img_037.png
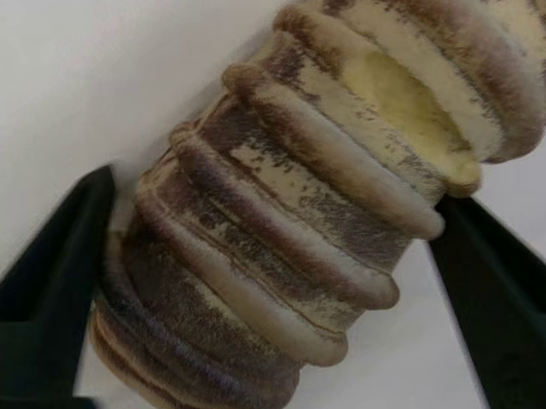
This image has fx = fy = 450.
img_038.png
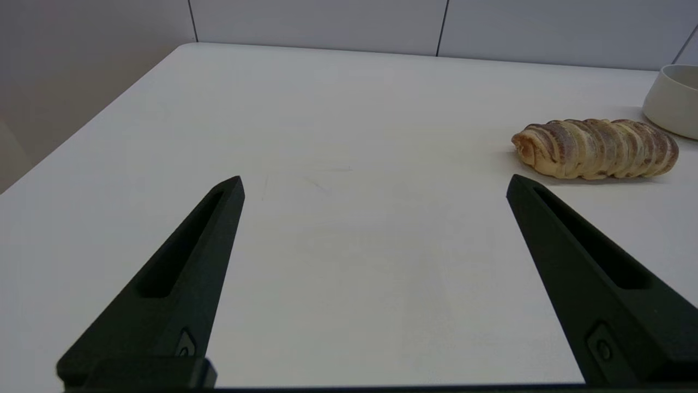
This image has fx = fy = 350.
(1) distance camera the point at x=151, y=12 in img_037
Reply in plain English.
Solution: The distance between the lens and the point at x=151, y=12 in img_037 is 0.107 meters.
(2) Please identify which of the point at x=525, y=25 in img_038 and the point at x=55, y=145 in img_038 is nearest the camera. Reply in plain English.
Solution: Of the point at x=525, y=25 in img_038 and the point at x=55, y=145 in img_038, the one in front from the camera's view is the point at x=525, y=25 in img_038.
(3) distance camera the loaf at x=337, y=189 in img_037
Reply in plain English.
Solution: The camera is separated from the loaf at x=337, y=189 in img_037 by 0.086 meters.
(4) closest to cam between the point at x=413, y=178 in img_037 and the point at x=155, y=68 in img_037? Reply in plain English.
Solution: Between the point at x=155, y=68 in img_037 and the point at x=413, y=178 in img_037, the nearer to the camera turns out to be the point at x=413, y=178 in img_037.
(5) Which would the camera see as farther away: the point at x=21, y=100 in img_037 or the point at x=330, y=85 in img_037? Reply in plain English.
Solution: Comparing the point at x=330, y=85 in img_037 and the point at x=21, y=100 in img_037, the more distant object is the point at x=21, y=100 in img_037.
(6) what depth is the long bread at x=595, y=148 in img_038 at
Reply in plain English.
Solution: The distance between the lens and the long bread at x=595, y=148 in img_038 is 0.318 meters.
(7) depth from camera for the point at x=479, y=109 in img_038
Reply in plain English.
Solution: Relative to the camera, the point at x=479, y=109 in img_038 sits at a depth of 0.449 meters.
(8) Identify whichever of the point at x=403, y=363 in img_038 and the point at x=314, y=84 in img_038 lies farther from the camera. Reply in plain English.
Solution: Between the point at x=403, y=363 in img_038 and the point at x=314, y=84 in img_038, the more distant from the lens is the point at x=314, y=84 in img_038.
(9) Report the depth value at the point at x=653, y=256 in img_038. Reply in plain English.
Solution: The point at x=653, y=256 in img_038 is at a depth of 0.270 meters.
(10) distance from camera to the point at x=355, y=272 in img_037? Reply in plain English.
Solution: The range from the camera to the point at x=355, y=272 in img_037 is 0.090 meters.
